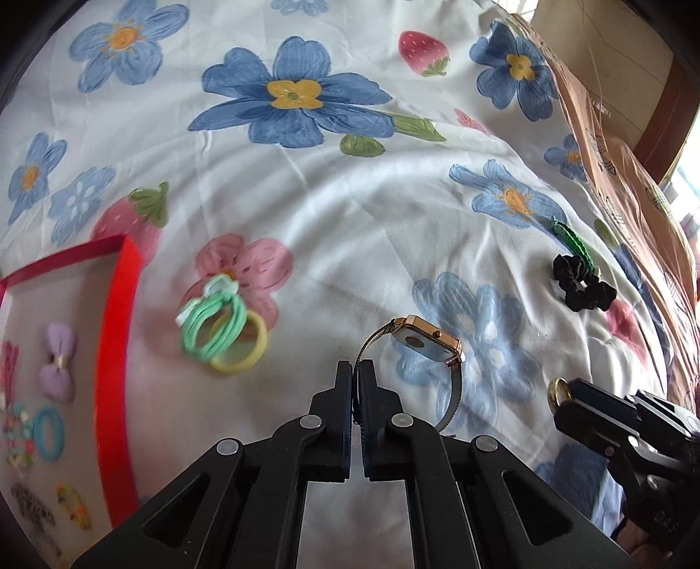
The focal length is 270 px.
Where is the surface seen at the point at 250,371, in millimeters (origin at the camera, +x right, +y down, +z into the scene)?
(-56, 38, 133)

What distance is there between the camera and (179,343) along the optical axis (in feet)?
0.434

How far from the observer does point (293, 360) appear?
0.141 m

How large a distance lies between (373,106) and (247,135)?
19.0 cm

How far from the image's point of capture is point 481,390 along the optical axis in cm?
14.5

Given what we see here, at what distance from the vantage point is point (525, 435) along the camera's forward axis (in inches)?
5.02

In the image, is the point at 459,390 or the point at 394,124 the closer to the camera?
the point at 459,390

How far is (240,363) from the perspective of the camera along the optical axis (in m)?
0.130

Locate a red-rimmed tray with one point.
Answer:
(114, 350)

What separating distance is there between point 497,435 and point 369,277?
0.420 ft

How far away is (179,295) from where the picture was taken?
5.93 inches

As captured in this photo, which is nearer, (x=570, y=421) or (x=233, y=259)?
(x=570, y=421)

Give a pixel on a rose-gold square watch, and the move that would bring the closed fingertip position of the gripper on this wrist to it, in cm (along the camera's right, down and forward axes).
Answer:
(431,344), offset (3.8, -1.3, -0.3)

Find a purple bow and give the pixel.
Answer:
(59,361)

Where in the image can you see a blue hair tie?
(47,433)

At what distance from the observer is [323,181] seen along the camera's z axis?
206 mm

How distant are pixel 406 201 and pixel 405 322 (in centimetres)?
12.6

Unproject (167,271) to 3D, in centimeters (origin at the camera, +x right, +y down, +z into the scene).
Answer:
(-13.2, -2.0, 15.7)

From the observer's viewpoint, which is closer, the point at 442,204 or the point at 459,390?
the point at 459,390

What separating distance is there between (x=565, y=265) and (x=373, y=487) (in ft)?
0.790

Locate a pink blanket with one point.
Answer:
(621, 166)

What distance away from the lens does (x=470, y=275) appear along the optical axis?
186mm
